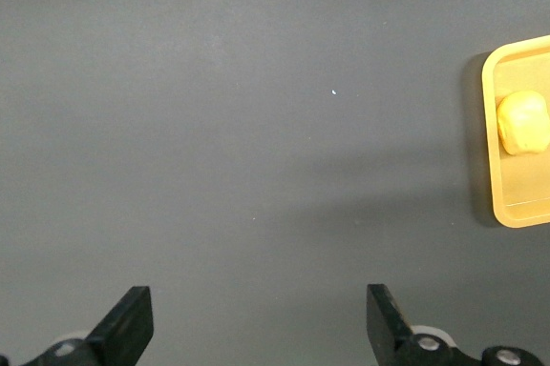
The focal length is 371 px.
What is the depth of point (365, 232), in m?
0.576
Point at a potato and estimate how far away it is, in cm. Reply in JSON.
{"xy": [524, 123], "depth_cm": 48.6}
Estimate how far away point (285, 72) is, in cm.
52.2
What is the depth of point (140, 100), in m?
0.537
